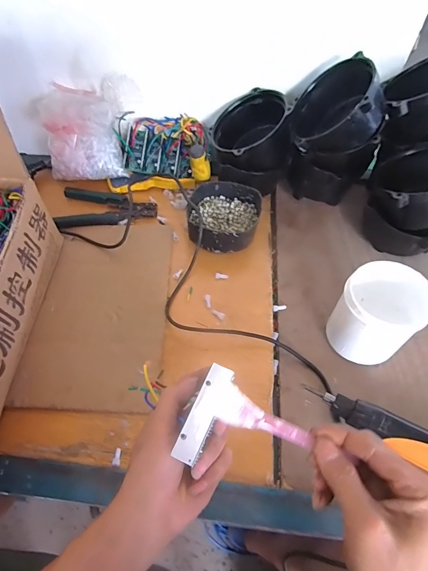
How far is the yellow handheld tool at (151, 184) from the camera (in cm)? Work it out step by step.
Edges: (108, 185), (194, 180)
Real size across the line of sight ≈ 16.4 cm
Apparent size = √((194 − 108)² + (185 − 180)²) = 86 px
Focal length ≈ 350 px
Depth = focal length × real size ÷ apparent size = 350 × 16.4 ÷ 86 = 66.7 cm
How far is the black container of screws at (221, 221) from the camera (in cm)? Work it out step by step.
Edges: (186, 215), (260, 215)
Real size across the line of sight ≈ 12.5 cm
Apparent size = 260 − 186 = 74 px
Depth = focal length × real size ÷ apparent size = 350 × 12.5 ÷ 74 = 59.1 cm
